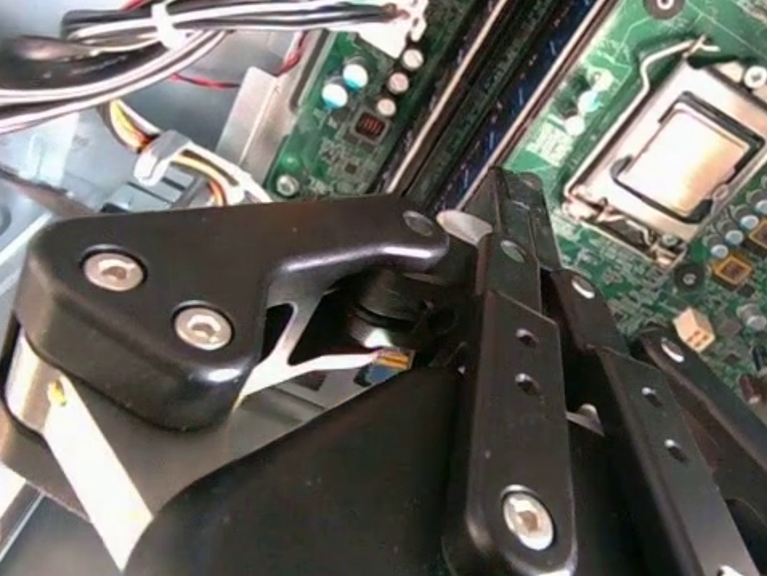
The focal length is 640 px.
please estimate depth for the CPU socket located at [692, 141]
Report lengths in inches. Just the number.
8.2

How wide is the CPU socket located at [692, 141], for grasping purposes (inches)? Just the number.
2.6

